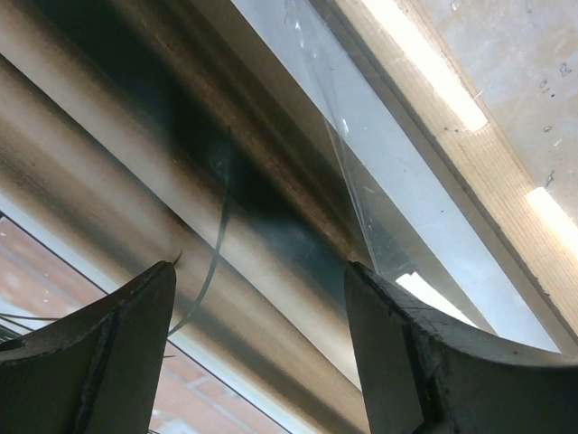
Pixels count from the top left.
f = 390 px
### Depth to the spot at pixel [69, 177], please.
0.135 m

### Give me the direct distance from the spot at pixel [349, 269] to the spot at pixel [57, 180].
0.110 m

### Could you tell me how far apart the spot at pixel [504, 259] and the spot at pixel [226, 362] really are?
0.128 m

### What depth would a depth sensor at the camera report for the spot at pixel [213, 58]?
0.120 m

